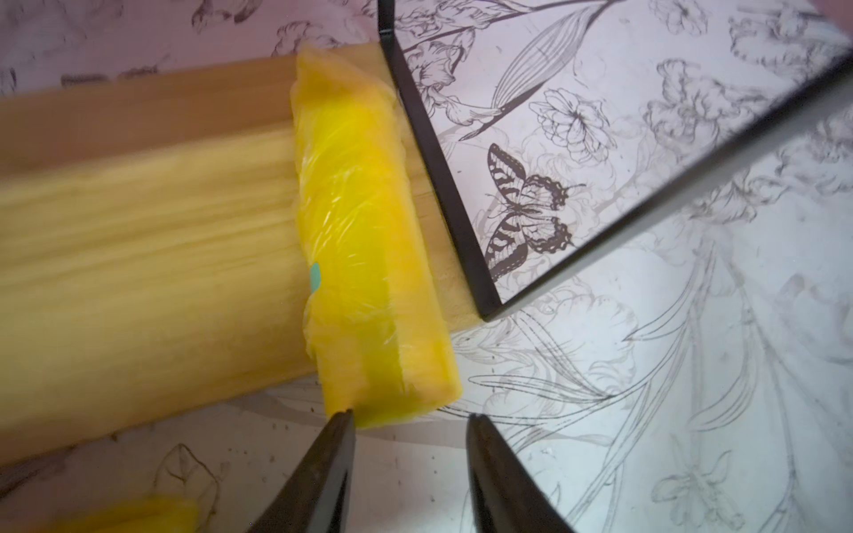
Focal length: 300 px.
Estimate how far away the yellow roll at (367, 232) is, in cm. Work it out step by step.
Actual size ≈ 4.7 cm
Edges: (301, 247), (418, 221)
Size in the image = √((418 - 301)² + (247 - 221)²) = 120 px
Distance = focal length × actual size / size in the image = 300 × 4.7 / 120 = 11.8 cm
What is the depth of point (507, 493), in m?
0.07
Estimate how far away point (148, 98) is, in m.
0.18
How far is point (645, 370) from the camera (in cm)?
15.4
